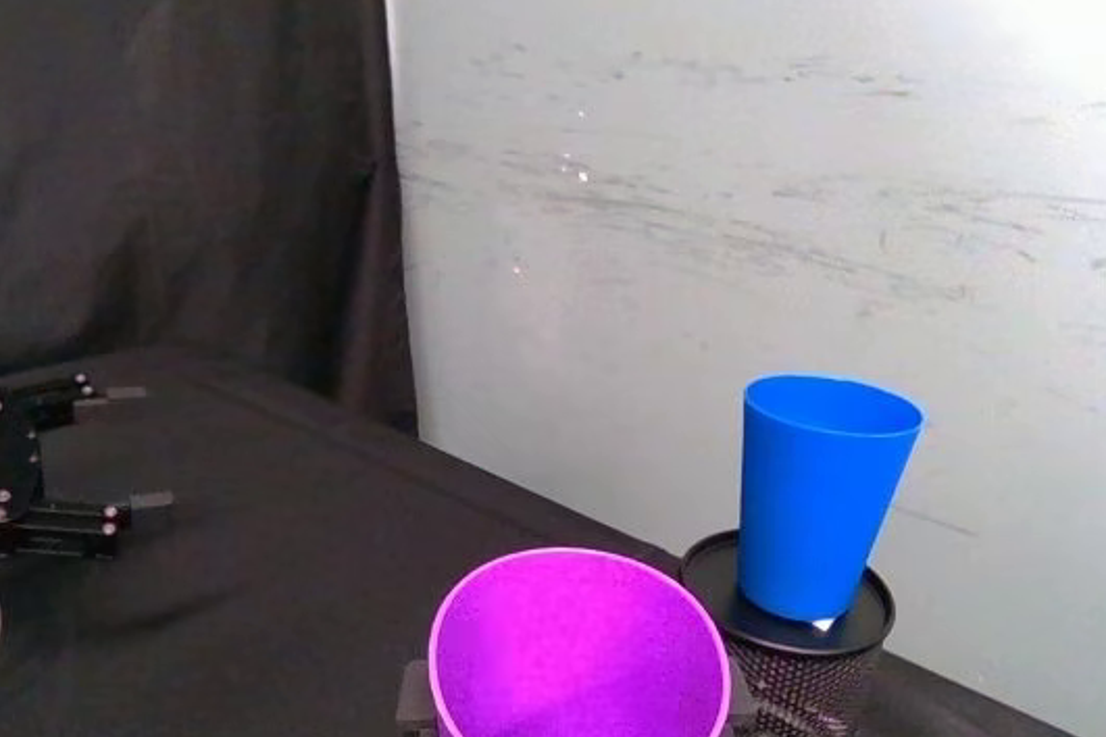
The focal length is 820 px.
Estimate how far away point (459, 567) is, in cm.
50.3
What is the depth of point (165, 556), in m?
0.500
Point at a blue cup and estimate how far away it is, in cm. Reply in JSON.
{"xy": [830, 442], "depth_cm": 27.8}
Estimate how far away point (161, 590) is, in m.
0.469
